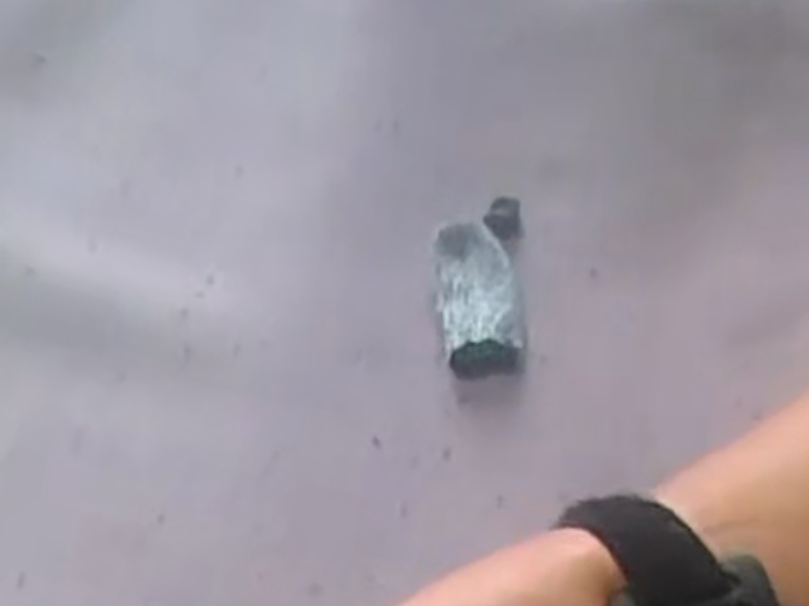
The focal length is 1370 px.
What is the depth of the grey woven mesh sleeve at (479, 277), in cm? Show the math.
Edges: (497, 197), (503, 375)
True span ≈ 5.7 cm
Apparent span = √((503 - 497)² + (375 - 197)²) = 178 px
Depth = focal length · true span / apparent span = 1370 · 5.7 / 178 = 43.9 cm
